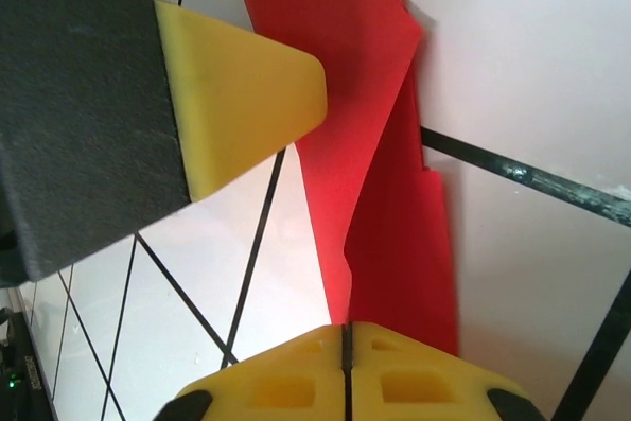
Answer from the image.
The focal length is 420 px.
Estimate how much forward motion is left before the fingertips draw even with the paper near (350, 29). 5.0 cm
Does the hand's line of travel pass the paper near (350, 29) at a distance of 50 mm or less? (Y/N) N
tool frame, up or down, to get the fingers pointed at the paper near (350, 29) up
